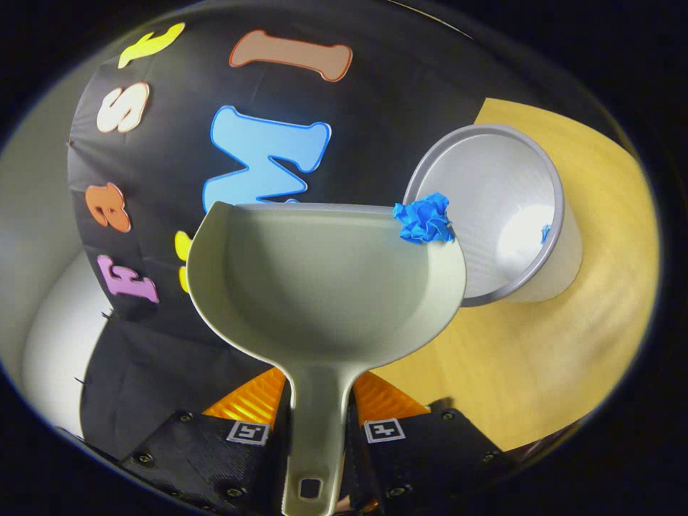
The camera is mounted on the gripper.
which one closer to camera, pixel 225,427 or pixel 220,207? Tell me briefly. Pixel 225,427 is closer.
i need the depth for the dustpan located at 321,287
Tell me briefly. The dustpan located at 321,287 sits about 16.1 cm away.
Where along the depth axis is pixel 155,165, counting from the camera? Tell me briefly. Maybe 41.2 cm.
